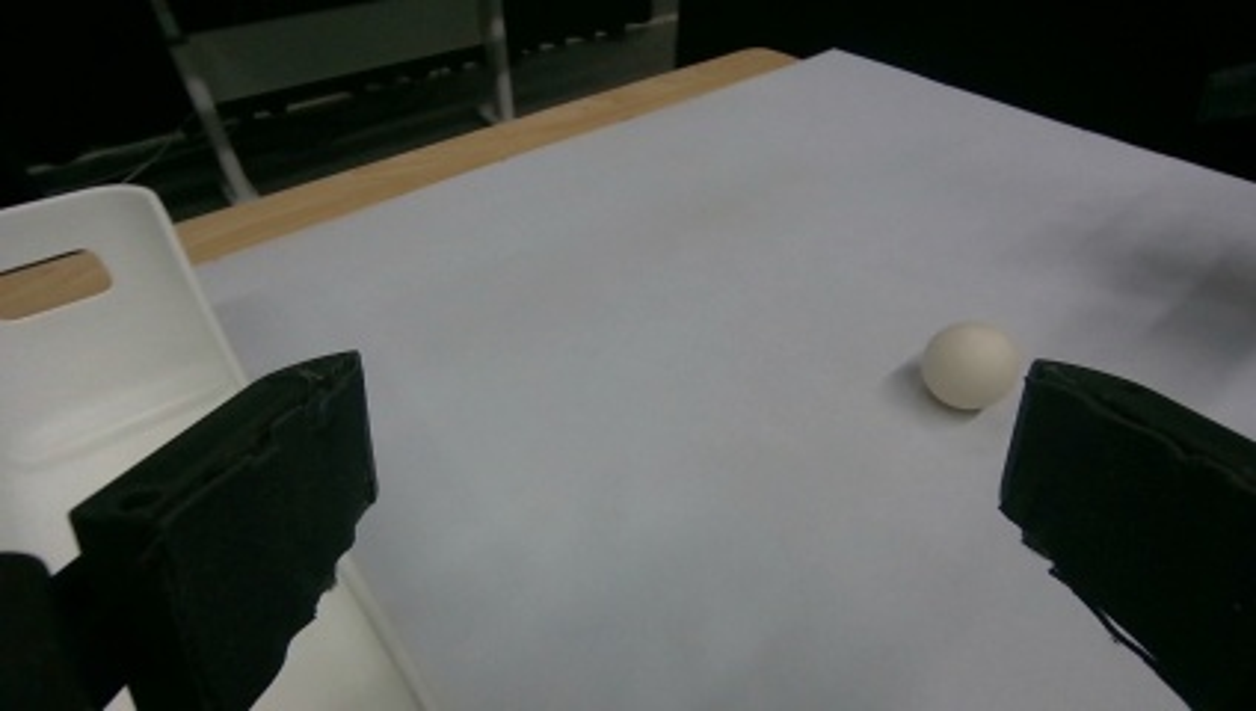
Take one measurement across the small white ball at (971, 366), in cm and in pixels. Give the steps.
Physical size: about 3.7 cm
Opposite edges: (971, 324), (971, 407)
Size in the image = 407 - 324 = 83 px
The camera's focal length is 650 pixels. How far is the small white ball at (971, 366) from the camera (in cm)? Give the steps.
Depth = focal length * physical size / size in the image = 650 * 3.7 / 83 = 29.0 cm
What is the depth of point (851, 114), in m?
0.547
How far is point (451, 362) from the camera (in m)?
0.316
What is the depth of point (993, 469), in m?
0.276
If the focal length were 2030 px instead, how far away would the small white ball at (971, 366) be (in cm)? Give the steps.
Depth = focal length * physical size / size in the image = 2030 * 3.7 / 83 = 90.5 cm
